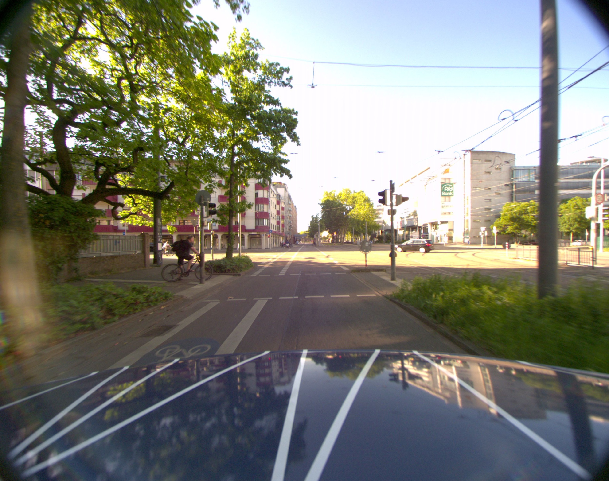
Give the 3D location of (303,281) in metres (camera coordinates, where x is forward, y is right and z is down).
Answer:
(8.81, -0.07, 1.57)

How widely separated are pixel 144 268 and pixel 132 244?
138 cm

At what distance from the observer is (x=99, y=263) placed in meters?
8.91

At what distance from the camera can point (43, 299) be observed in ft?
13.0

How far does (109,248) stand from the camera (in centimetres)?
941

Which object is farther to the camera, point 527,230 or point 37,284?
point 527,230

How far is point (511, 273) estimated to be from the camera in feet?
32.6

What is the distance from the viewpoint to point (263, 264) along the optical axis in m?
15.2

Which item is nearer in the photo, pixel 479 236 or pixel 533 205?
pixel 533 205

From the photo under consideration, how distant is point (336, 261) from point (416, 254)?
1217 centimetres

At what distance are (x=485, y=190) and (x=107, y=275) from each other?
75506 mm

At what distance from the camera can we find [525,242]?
177 ft

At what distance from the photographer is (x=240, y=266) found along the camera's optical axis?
1130cm

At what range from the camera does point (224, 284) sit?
8.62 metres

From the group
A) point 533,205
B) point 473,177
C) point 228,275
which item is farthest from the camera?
point 473,177

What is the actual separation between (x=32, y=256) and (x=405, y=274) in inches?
531

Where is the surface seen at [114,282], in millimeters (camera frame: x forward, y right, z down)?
(8268, -7406, 1527)

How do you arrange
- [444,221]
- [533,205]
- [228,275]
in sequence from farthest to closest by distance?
[444,221]
[533,205]
[228,275]

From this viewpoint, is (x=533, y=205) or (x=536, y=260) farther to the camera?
(x=533, y=205)

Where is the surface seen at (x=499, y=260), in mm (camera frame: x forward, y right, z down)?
(15362, 13930, 1282)

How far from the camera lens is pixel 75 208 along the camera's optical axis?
7.28 metres

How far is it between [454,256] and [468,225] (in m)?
51.7

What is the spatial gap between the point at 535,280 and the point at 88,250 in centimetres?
1722
